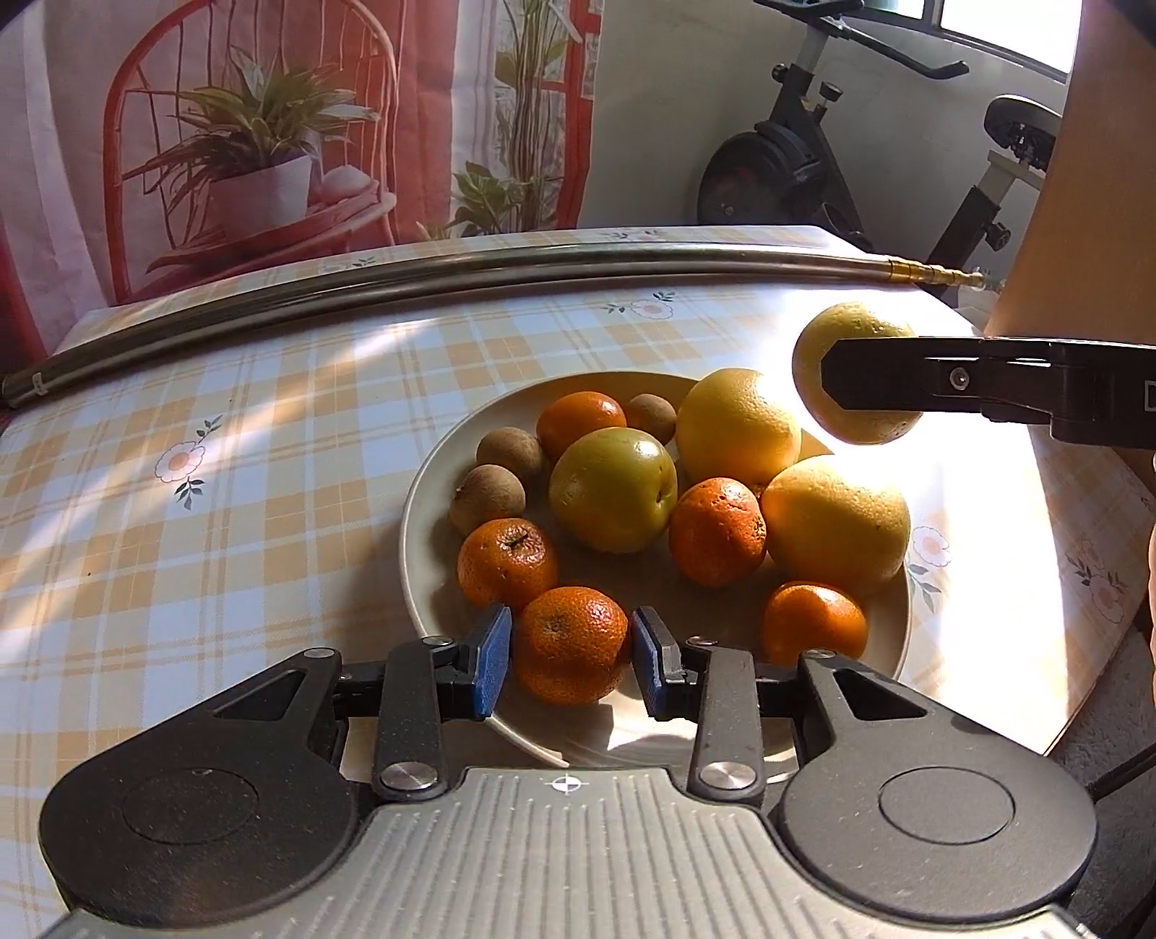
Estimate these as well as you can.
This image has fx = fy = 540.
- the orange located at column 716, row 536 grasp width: 3.5 centimeters
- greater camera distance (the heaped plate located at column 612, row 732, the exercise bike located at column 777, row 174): the exercise bike
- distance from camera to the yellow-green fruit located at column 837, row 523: 17.1 centimeters
